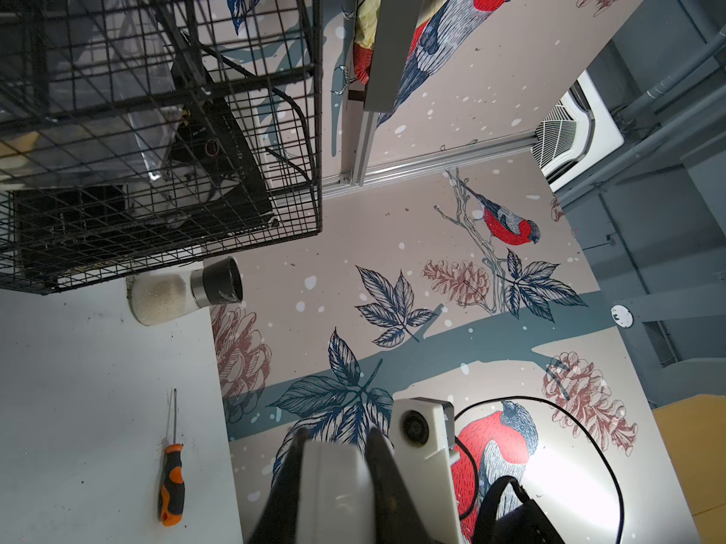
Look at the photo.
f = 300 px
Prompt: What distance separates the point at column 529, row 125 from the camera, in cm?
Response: 89.2

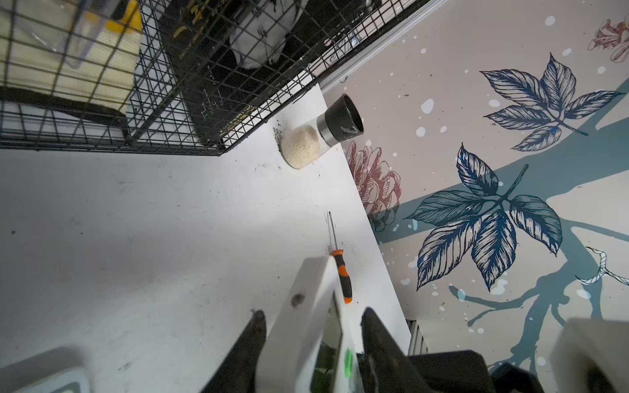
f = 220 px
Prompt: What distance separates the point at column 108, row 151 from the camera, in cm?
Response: 17.7

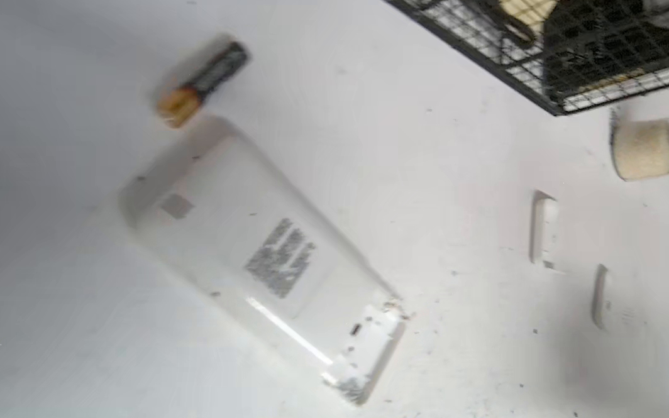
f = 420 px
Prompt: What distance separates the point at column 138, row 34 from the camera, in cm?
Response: 18.5

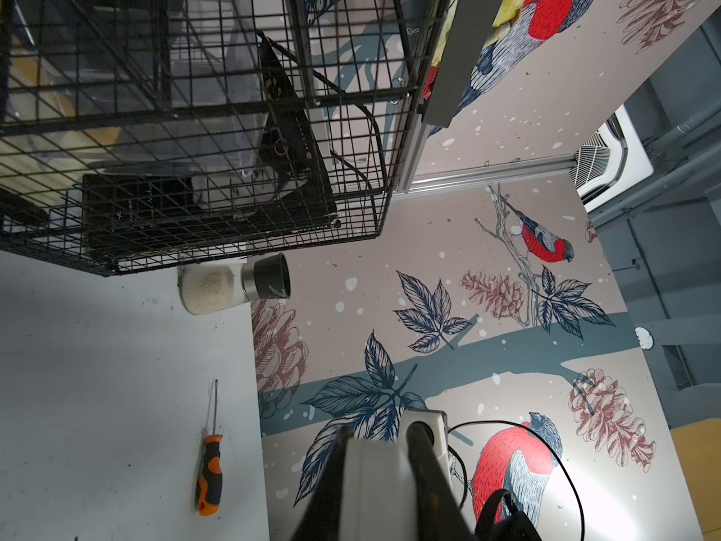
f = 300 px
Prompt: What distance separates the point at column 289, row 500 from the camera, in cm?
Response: 68.0

